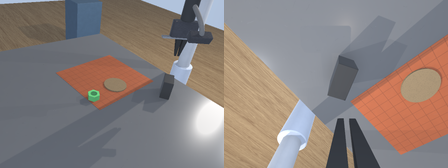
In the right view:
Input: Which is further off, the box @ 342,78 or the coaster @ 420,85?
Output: The coaster.
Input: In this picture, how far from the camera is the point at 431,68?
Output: 25.8 cm.
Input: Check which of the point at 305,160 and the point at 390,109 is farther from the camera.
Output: The point at 305,160.
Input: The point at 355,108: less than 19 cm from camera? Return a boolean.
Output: False
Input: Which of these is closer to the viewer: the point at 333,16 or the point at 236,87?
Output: The point at 333,16.
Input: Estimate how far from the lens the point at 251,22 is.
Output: 23.1 cm.
